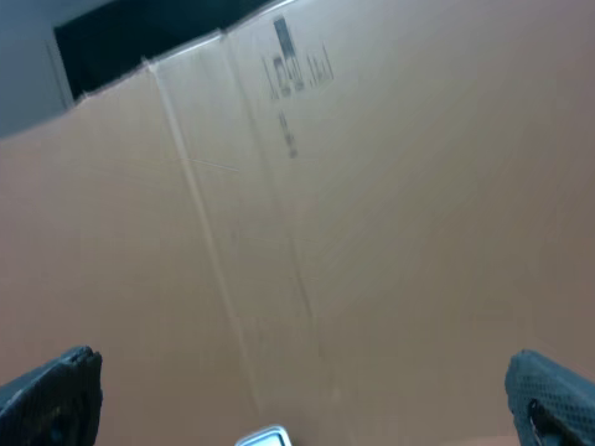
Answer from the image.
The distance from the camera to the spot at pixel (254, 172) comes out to 26.5 inches.
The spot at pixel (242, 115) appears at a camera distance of 26.4 inches.
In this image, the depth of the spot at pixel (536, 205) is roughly 22.0 inches.
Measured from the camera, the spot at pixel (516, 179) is 22.2 inches away.
